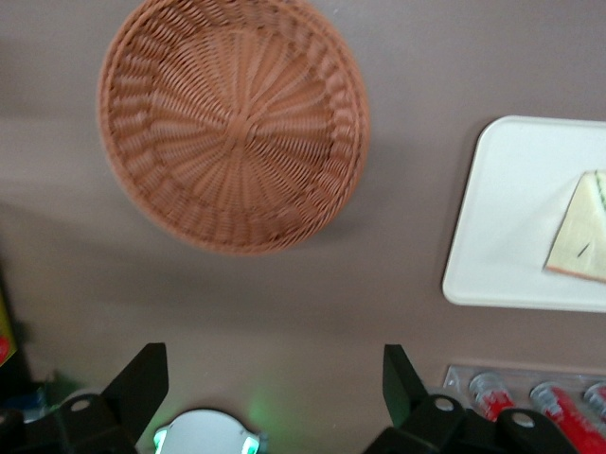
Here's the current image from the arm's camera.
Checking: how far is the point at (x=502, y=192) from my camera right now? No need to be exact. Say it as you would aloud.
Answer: Forty-seven centimetres
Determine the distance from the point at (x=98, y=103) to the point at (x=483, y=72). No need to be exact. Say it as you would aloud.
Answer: Forty-two centimetres
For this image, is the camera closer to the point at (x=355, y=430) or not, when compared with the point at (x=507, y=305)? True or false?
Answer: False
